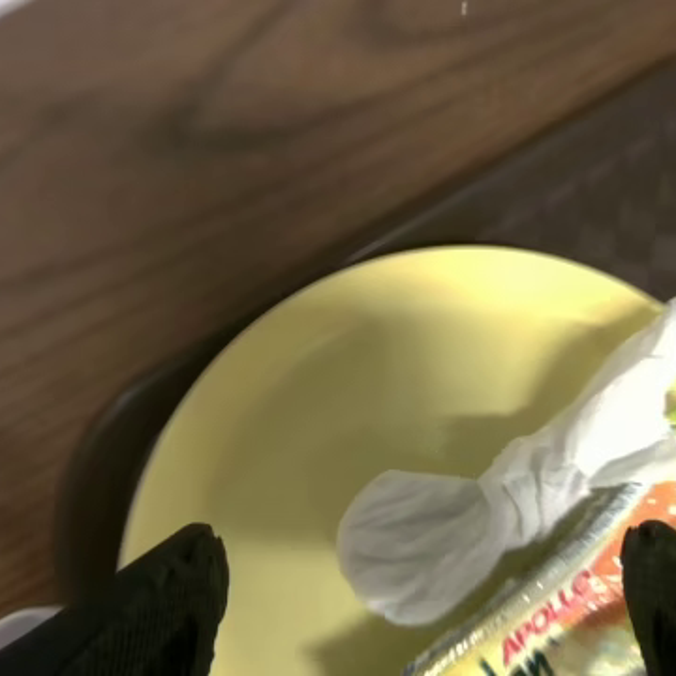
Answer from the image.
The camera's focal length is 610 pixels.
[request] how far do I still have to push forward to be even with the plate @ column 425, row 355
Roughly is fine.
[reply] about 10 centimeters
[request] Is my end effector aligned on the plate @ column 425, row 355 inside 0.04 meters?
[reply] yes
